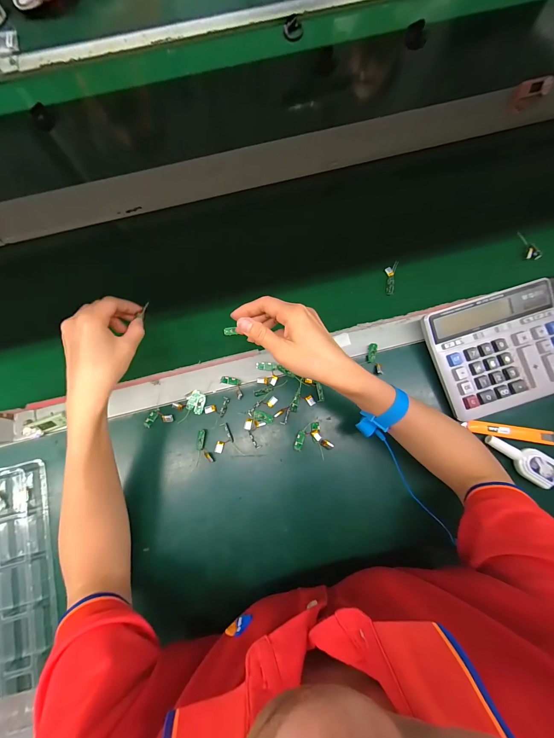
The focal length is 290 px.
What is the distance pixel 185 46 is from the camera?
1.944 feet

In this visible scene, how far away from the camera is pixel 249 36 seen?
23.14 inches

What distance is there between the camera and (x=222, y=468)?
1.309 feet

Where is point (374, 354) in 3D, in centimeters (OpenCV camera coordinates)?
(14.2, -2.1, 41.9)

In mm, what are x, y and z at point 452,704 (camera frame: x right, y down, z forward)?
(98, 189, 161)

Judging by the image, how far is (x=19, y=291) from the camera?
0.687m

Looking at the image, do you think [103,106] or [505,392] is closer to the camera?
[505,392]

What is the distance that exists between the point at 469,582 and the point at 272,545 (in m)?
0.218

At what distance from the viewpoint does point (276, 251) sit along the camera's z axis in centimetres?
63.5

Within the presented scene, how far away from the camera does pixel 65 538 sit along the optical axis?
0.300 metres

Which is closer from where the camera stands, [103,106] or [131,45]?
[131,45]

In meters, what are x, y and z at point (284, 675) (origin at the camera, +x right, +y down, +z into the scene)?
(0.005, 0.213, 0.200)

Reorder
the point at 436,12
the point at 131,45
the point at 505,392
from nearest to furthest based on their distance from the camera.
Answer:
the point at 505,392, the point at 131,45, the point at 436,12

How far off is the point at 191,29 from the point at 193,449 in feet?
2.713

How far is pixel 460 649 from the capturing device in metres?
0.186

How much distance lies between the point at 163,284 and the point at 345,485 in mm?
838

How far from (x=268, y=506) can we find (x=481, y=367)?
34.6cm

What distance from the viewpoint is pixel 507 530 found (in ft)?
0.814

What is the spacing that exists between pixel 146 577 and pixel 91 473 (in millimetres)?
178

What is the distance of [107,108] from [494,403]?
1.216m

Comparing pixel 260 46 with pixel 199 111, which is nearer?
pixel 260 46

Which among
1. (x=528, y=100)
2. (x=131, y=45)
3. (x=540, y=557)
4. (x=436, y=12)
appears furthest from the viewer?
(x=436, y=12)

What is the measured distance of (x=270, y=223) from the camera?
627 mm
